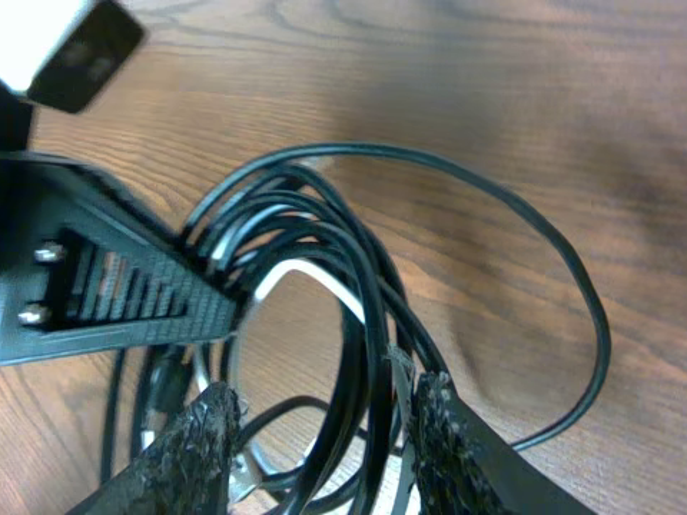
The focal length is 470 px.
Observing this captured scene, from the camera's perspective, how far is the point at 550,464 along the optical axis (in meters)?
0.25

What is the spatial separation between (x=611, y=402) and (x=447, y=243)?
0.13 m

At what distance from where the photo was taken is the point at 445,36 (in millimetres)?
374

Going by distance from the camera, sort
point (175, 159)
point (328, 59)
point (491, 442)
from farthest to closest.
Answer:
point (175, 159) > point (328, 59) > point (491, 442)

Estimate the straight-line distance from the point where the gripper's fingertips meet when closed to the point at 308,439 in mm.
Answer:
245

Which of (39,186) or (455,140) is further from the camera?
(455,140)

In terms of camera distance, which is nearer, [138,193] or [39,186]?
[39,186]

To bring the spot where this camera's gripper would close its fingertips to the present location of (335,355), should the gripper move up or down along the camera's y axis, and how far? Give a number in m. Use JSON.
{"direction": "down", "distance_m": 0.035}

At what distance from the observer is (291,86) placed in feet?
1.46

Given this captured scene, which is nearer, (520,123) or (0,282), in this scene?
(0,282)

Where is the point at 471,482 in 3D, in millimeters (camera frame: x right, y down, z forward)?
(17, 30, 63)

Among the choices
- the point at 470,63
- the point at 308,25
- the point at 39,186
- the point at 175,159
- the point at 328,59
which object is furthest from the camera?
the point at 175,159

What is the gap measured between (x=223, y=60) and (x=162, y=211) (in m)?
0.19

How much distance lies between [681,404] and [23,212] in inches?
11.47

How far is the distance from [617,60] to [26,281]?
344 mm

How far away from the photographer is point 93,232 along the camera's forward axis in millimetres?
141

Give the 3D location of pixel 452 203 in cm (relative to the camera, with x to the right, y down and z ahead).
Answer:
(7.5, -3.7, 32.6)

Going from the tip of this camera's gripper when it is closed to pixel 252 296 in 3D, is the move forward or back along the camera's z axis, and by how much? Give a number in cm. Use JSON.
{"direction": "forward", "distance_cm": 6.5}

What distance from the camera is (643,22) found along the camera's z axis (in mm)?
303

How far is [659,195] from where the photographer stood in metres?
0.27

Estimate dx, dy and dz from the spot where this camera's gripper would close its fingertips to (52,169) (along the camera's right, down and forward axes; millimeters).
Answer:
(-84, -62, 43)

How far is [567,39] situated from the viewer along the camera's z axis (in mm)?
323

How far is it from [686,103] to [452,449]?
29.6cm

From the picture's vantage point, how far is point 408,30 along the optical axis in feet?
1.29

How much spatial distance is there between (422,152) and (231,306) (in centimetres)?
23.6

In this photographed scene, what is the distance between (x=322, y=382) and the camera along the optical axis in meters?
0.33

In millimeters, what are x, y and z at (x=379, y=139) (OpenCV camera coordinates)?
(28, -94, 373)
